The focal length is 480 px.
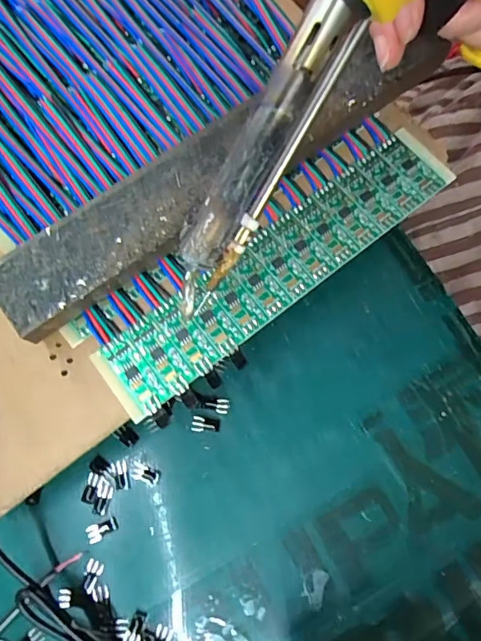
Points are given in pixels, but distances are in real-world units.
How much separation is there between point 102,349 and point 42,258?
0.134 feet

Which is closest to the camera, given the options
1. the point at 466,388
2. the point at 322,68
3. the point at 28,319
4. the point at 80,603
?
the point at 322,68

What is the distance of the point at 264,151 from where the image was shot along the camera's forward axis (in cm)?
14.7

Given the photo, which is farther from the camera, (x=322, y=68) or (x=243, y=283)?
(x=243, y=283)

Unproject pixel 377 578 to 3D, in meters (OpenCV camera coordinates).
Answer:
(0.056, 0.106, 0.197)

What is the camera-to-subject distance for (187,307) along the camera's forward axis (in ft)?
0.635

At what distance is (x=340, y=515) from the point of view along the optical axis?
203 mm

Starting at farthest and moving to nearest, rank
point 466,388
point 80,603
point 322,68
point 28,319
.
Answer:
point 466,388, point 80,603, point 28,319, point 322,68

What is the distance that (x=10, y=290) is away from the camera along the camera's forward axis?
0.174 m

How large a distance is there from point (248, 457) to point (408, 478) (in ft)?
0.228

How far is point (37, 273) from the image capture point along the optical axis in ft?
0.578

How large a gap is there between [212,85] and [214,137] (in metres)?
0.041

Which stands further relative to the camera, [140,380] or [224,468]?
[224,468]

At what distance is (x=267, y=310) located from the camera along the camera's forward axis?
19.2 cm

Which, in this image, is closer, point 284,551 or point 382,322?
point 284,551

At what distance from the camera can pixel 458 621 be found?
189 mm

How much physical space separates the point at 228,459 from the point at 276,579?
0.168 ft

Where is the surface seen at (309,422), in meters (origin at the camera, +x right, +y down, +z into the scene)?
(0.031, 0.046, 0.215)

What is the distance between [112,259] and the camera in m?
0.179

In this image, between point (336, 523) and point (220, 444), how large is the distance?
0.194 feet

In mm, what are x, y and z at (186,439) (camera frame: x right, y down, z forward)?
(-24, 52, 211)

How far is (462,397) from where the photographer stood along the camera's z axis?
0.216 m

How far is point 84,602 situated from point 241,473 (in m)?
0.081
